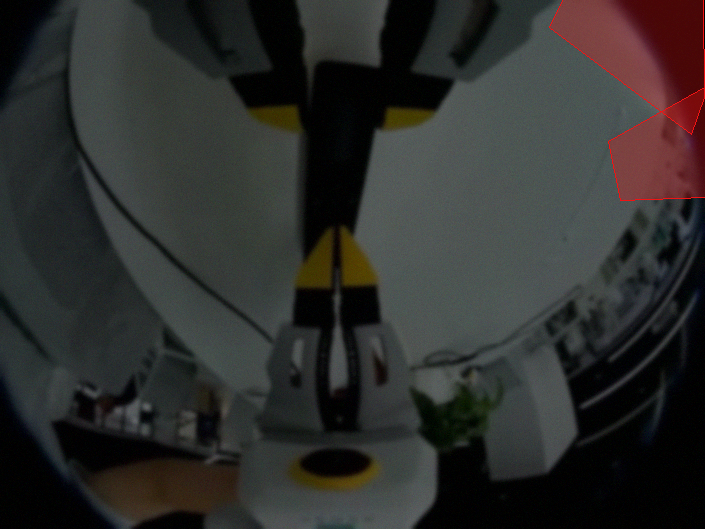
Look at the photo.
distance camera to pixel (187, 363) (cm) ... 120.5
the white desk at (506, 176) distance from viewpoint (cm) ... 16.3
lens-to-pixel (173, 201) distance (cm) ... 14.8
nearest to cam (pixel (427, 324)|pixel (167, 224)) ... pixel (167, 224)
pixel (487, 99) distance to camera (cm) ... 11.6
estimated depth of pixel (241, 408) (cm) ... 90.8
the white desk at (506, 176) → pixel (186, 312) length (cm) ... 40.3
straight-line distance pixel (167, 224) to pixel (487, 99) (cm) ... 27.2
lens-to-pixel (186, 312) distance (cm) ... 26.0
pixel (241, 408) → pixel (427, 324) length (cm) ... 111.0
